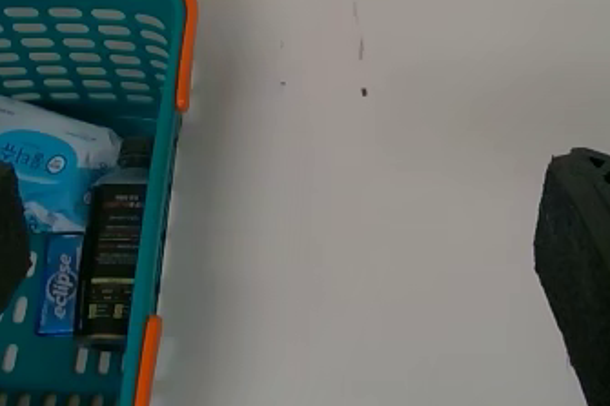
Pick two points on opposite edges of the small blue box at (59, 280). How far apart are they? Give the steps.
Real size ≈ 7.9 cm
Endpoints: (54, 333), (64, 234)
Size in pixels = √((64 − 54)² + (333 − 234)²) = 100 px
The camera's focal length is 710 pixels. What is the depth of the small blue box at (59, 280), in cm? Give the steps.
Depth = focal length × real size / size in pixels = 710 × 7.9 / 100 = 56.1 cm
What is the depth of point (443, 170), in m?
0.476
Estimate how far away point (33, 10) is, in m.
0.539
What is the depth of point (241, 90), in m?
0.506
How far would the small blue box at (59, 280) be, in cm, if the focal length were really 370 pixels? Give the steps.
Depth = focal length × real size / size in pixels = 370 × 7.9 / 100 = 29.2 cm
